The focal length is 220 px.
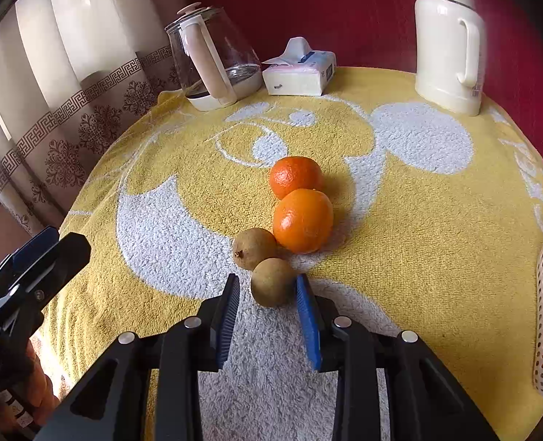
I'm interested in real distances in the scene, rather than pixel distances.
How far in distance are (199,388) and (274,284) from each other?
0.082 m

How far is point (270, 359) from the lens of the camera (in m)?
0.108

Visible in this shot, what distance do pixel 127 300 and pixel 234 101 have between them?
329 mm

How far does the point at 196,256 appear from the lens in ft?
0.539

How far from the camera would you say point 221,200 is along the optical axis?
7.75 inches

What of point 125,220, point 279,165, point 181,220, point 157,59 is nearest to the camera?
point 279,165

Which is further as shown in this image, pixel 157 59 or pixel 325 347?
pixel 157 59

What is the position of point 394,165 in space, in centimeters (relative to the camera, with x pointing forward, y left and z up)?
(17.6, -11.2, 5.0)

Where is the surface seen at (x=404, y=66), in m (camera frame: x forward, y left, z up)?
(0.535, -0.465, 0.536)

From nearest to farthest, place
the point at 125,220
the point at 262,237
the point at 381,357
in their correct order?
the point at 381,357 → the point at 262,237 → the point at 125,220

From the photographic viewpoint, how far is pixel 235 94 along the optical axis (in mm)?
325

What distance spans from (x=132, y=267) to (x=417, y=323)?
224 mm

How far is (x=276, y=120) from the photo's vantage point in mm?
253

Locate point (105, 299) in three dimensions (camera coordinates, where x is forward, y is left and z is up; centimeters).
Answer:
(15.3, 15.1, -7.2)

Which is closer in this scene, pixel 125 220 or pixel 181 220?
pixel 181 220

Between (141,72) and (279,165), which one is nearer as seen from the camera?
(279,165)

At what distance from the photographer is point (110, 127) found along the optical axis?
0.551m

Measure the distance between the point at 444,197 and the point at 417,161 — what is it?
0.158 ft

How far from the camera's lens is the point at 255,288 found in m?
0.119

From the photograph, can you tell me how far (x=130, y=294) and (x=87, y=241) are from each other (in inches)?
3.55

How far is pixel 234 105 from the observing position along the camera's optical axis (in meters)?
0.331

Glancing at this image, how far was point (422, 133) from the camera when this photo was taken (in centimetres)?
19.2

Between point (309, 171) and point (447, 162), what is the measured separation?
5.86 inches
